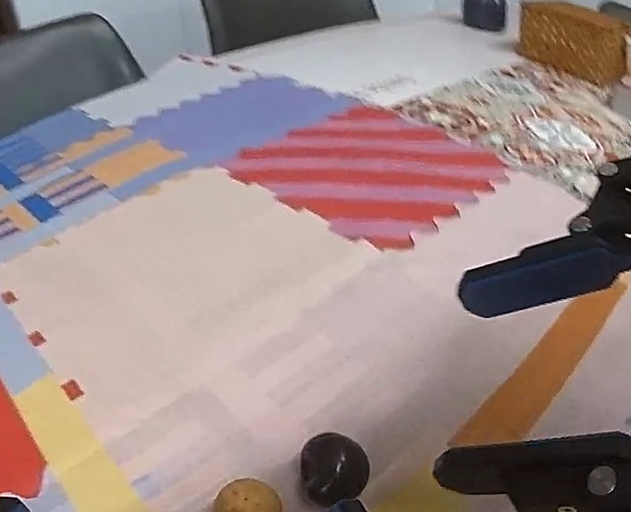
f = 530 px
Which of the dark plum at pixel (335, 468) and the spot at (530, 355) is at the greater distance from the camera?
spot at (530, 355)
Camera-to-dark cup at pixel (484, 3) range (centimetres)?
88.6
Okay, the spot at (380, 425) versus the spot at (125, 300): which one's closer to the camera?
spot at (380, 425)
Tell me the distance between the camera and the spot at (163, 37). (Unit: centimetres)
114.3
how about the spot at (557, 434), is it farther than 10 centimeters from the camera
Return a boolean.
true
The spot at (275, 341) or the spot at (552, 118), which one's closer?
spot at (275, 341)
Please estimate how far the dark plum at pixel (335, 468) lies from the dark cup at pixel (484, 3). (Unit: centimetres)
96.4
